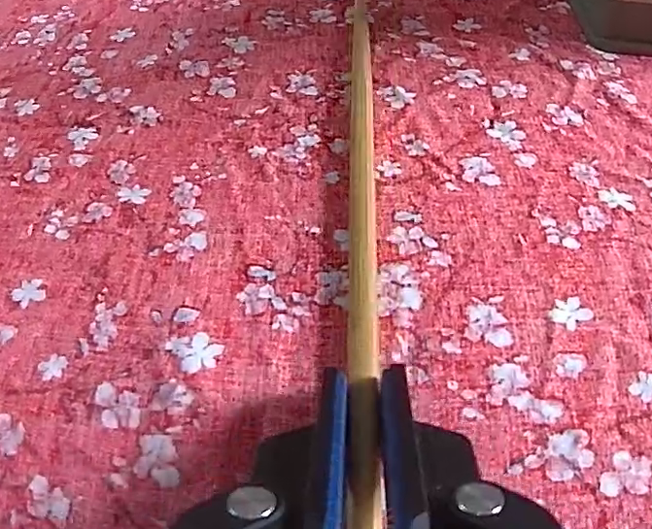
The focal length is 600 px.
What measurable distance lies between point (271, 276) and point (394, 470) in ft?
0.236

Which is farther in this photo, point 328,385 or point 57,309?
point 57,309

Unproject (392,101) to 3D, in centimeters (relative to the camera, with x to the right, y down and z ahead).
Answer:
(2.1, -5.3, 18.8)

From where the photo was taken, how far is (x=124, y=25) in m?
0.231

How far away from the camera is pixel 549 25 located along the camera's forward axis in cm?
21.0

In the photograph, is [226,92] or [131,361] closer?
[131,361]

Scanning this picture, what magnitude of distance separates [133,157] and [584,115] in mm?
147

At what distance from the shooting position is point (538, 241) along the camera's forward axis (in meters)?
0.150

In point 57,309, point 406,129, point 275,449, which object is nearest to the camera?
point 275,449

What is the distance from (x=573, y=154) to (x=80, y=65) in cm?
18.8

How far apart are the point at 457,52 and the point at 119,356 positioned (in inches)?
6.04

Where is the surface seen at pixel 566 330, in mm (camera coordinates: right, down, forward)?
(57, 16, 133)

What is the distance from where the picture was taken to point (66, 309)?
147mm

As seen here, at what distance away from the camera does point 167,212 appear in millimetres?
165

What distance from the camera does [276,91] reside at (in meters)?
0.195

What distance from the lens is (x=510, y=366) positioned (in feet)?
0.424

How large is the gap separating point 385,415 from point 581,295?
0.067m

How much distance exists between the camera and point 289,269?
0.150 metres

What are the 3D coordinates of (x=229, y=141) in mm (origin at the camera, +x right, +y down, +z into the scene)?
(-30, -38, 181)

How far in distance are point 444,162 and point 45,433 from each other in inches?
5.11

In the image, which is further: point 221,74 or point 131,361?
point 221,74

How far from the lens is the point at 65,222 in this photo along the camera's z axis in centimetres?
16.5

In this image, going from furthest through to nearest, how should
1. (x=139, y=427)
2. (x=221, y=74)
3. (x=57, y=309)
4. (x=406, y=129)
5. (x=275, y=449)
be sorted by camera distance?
(x=221, y=74), (x=406, y=129), (x=57, y=309), (x=139, y=427), (x=275, y=449)
